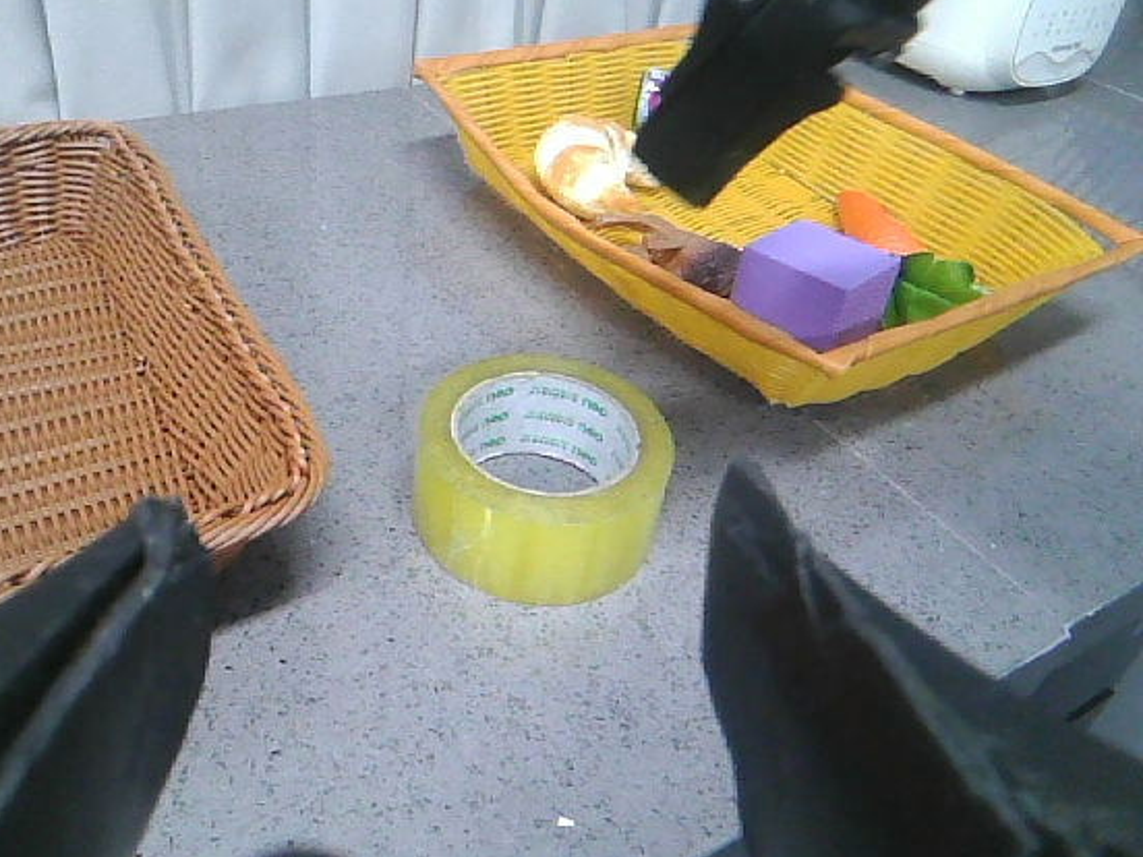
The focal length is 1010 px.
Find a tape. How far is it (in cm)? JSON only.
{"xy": [533, 543], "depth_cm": 39.9}
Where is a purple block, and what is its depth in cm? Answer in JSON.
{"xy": [814, 282], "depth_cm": 50.2}
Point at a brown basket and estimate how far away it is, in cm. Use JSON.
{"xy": [46, 357], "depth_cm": 50.2}
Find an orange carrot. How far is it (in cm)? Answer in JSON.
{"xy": [864, 216], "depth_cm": 65.4}
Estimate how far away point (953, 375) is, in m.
0.577
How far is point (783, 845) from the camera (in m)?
0.093
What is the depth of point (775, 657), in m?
0.096
